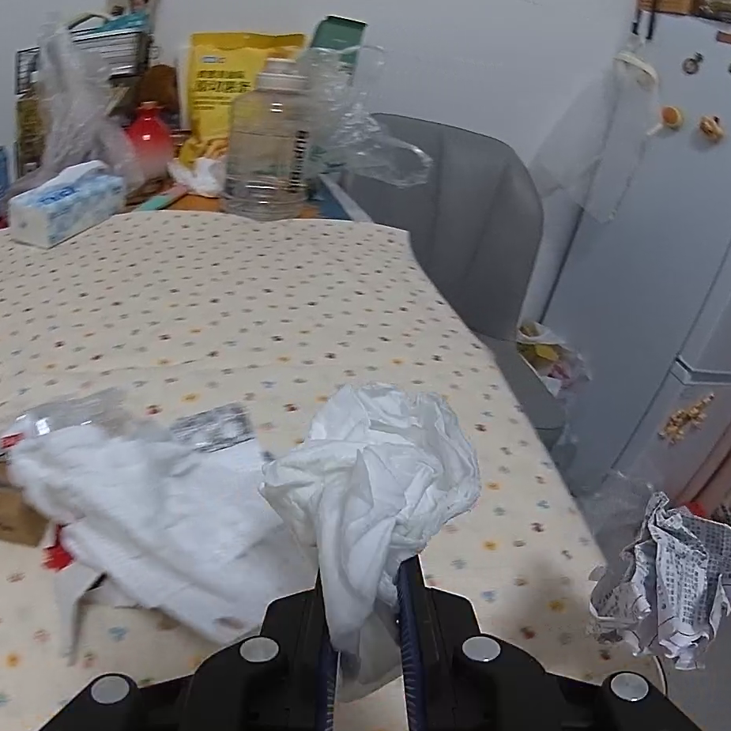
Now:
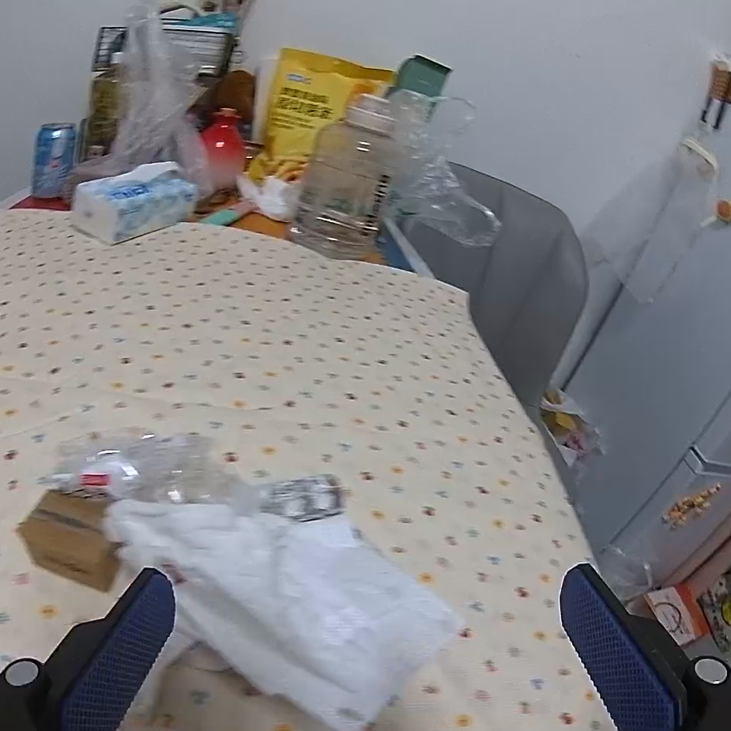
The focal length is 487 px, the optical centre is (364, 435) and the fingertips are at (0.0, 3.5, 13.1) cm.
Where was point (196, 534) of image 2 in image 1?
[67, 454]
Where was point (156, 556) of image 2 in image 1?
[42, 486]
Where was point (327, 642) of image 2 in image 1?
[216, 556]
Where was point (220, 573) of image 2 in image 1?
[87, 486]
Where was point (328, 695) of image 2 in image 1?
[208, 606]
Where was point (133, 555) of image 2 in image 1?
[32, 494]
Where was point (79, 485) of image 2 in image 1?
[1, 450]
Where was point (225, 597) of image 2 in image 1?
[99, 513]
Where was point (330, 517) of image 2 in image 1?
[239, 444]
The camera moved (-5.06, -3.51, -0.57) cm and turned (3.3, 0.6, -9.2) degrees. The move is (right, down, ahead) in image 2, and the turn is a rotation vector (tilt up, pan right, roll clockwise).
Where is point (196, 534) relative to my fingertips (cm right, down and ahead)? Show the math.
Match in image 1: (67, 454)
Lens distortion: too large to triangulate
Depth ≈ 16.3 cm
Right of the camera ≈ -6.0 cm
Down from the camera ≈ 3.5 cm
From the fingertips = (right, down, depth) - fingertips = (-6.0, 3.5, 16.3) - (0.0, 3.5, 13.1) = (-6.0, 0.0, 3.2) cm
Is that point where the fingertips would close? no
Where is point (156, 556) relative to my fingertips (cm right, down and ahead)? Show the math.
Match in image 1: (42, 486)
Lens distortion: too large to triangulate
Depth ≈ 16.3 cm
Right of the camera ≈ -7.6 cm
Down from the camera ≈ 4.4 cm
From the fingertips = (right, down, depth) - fingertips = (-7.6, 4.4, 16.3) - (0.0, 3.5, 13.1) = (-7.6, 0.9, 3.2) cm
Is that point where the fingertips would close? no
